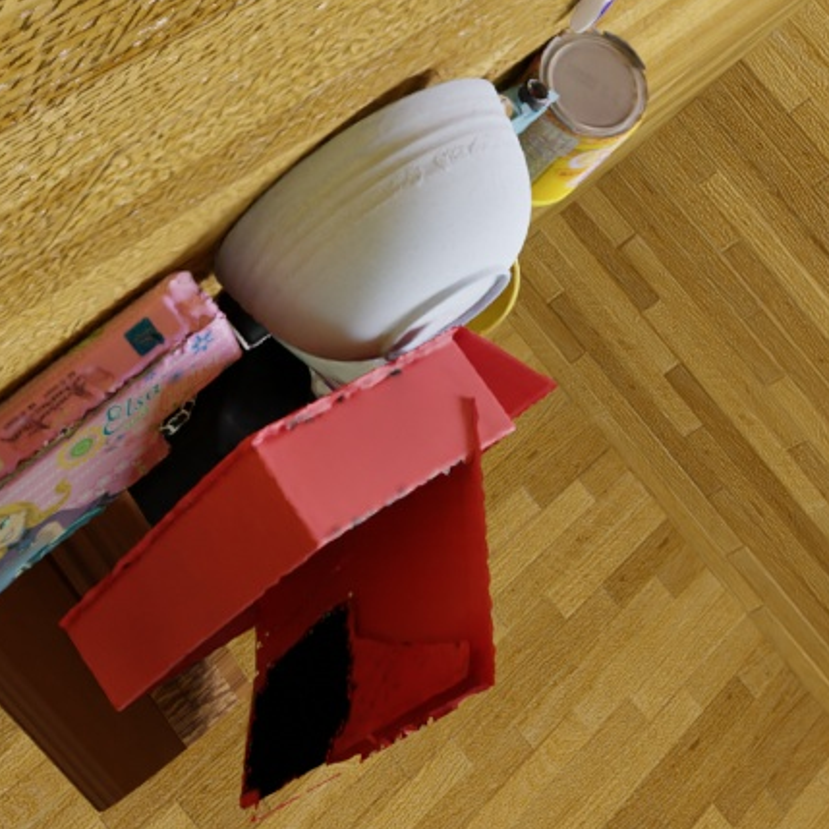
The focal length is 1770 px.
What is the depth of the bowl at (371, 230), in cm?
77.8
